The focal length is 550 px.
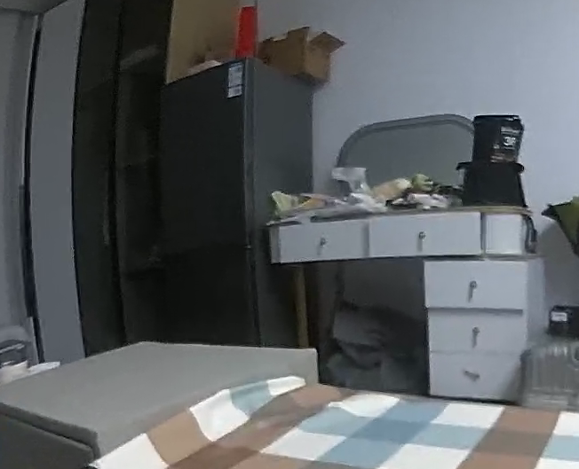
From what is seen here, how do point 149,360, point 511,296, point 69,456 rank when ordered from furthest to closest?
point 511,296, point 149,360, point 69,456

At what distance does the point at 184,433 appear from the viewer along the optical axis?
52.5cm

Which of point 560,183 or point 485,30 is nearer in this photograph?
point 560,183

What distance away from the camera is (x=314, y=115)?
8.450ft

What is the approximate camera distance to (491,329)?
165.1 cm

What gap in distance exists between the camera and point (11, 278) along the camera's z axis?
3.124m

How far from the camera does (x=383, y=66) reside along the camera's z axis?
7.822 feet

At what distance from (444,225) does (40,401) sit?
138.7cm

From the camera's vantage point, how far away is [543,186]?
6.518 feet

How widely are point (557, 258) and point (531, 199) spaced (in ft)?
0.876

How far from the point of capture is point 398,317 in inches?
83.22

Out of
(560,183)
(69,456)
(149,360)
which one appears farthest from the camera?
(560,183)

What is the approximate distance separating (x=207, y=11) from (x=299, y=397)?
2502 mm

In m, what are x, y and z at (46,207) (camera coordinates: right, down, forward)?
(-1.439, -0.254, 3.035)

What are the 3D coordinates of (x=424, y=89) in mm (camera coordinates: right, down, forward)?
(532, -641, 2271)

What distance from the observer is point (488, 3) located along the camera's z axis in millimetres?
2123

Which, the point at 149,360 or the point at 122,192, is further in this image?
the point at 122,192

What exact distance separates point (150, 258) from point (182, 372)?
1.938 metres

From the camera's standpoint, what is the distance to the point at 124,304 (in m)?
2.688

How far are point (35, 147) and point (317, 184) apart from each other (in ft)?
6.015

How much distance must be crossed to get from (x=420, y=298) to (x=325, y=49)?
126.1 centimetres

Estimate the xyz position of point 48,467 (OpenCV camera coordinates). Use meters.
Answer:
(-0.292, 0.232, 0.548)
